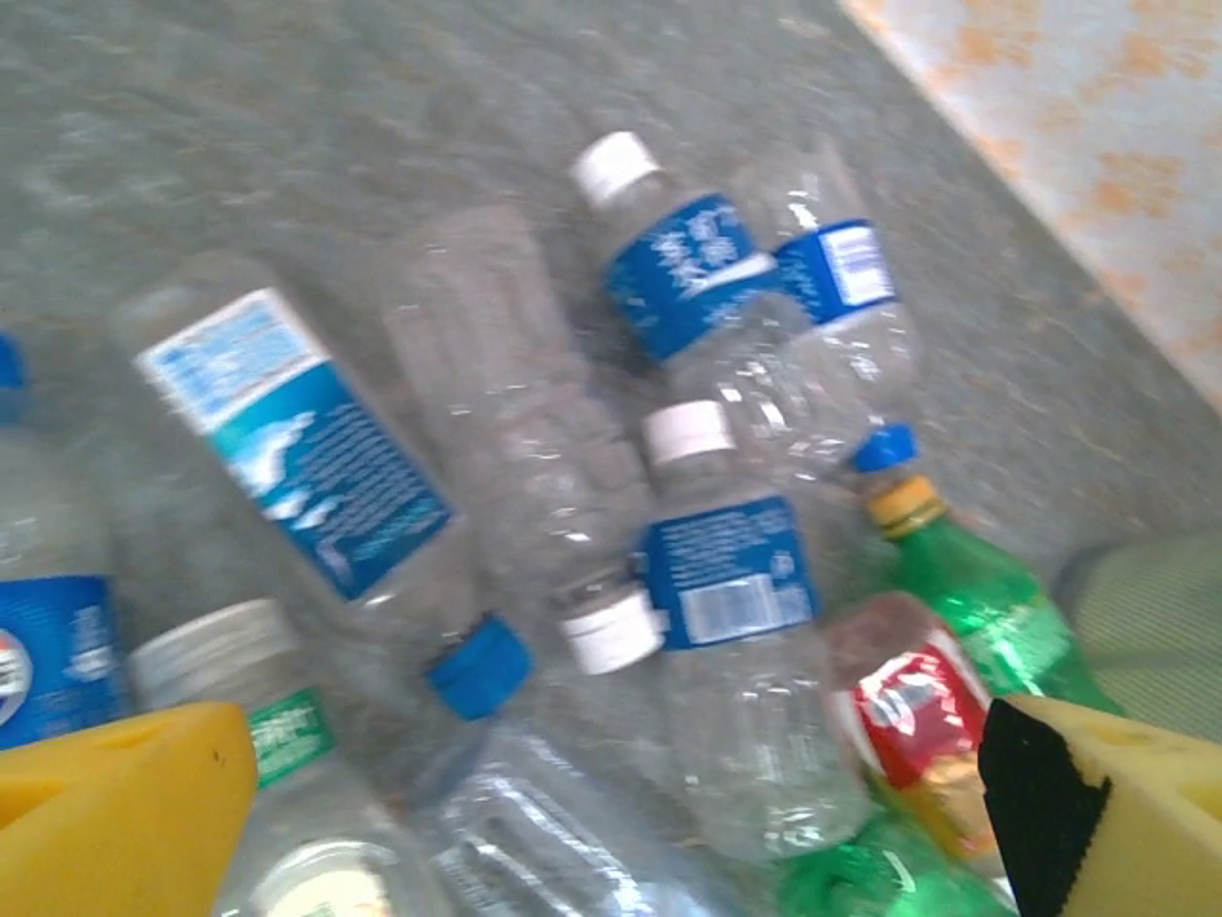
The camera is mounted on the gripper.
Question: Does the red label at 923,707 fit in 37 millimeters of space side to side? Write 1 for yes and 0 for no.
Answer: 0

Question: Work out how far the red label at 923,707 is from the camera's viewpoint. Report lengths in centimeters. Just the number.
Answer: 28.0

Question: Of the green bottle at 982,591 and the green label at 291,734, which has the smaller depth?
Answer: green label

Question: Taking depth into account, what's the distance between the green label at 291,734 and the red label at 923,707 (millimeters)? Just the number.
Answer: 220

